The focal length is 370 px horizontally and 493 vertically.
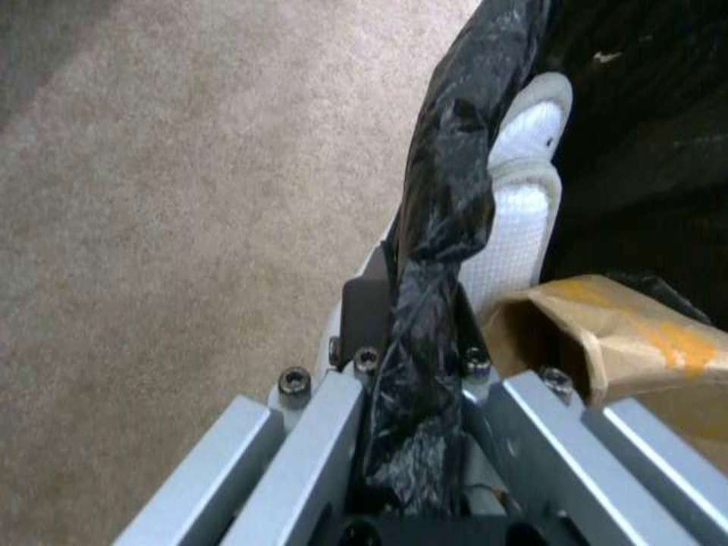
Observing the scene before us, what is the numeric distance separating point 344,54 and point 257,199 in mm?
269

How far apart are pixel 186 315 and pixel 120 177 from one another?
16.3 cm

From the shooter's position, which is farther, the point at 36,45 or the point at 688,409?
the point at 36,45

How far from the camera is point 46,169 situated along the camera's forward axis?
427 mm

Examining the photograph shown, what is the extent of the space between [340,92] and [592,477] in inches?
22.72

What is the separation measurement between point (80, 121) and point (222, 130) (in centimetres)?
16.8

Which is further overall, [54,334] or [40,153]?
[40,153]

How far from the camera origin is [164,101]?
501 mm

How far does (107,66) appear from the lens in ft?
1.651

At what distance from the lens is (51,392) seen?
1.132 feet

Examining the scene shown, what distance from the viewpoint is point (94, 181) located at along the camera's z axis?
435 millimetres

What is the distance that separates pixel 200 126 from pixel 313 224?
0.608ft

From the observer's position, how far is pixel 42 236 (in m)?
0.397

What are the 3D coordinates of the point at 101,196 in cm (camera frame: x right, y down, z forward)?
(-30.3, -6.5, 43.0)

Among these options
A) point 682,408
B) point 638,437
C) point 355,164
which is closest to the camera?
point 638,437

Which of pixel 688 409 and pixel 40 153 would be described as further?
pixel 40 153

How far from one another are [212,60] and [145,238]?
24.4 cm

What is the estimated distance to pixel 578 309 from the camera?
144mm

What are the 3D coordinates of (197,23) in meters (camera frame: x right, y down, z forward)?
(-0.256, -0.287, 0.573)

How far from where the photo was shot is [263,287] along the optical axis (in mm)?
435

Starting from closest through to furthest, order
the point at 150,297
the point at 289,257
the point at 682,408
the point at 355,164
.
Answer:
the point at 682,408 < the point at 150,297 < the point at 289,257 < the point at 355,164

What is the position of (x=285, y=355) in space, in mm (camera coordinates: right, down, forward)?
(-85, 69, 411)

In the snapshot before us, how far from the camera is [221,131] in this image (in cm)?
50.4
